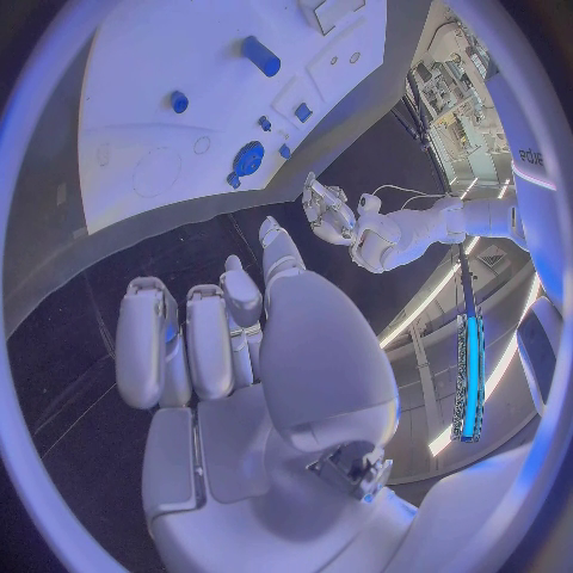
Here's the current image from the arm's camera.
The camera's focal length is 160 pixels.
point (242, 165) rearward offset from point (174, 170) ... 0.082 m
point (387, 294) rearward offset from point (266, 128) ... 0.880 m
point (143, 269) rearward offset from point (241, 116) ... 0.397 m
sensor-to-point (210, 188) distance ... 0.251 m
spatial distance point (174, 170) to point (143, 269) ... 0.624 m
